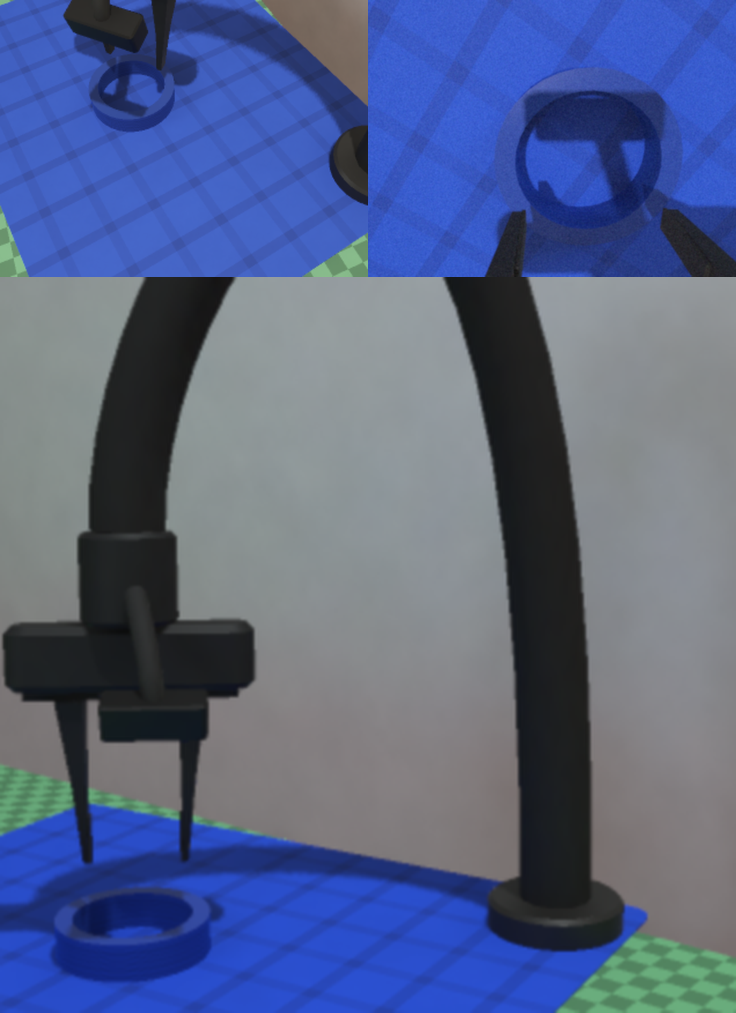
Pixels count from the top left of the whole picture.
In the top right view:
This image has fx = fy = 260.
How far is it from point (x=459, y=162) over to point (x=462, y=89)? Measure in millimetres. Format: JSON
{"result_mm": 45}

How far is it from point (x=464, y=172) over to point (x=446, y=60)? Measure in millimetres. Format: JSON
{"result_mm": 67}

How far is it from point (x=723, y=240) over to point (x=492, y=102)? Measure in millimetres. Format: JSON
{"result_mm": 177}

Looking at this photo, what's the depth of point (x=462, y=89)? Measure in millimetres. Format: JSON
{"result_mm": 148}

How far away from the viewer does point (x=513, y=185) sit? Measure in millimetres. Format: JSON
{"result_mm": 139}

